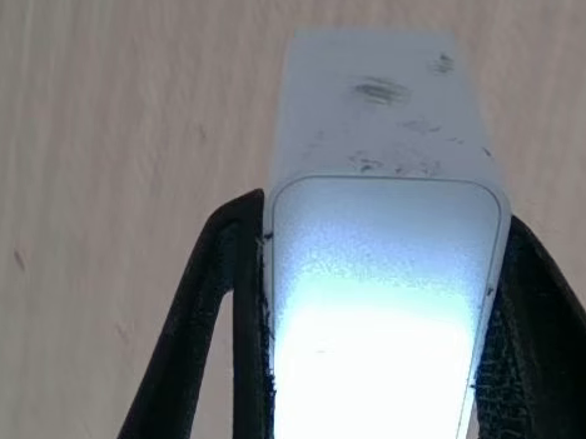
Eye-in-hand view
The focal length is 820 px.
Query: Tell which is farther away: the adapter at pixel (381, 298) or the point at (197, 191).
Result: the point at (197, 191)
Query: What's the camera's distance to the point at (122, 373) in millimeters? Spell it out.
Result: two hundred seventy-three millimetres
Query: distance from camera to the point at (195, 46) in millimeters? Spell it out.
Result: two hundred fifty-eight millimetres
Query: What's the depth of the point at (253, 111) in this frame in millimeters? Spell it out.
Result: two hundred fifty-eight millimetres
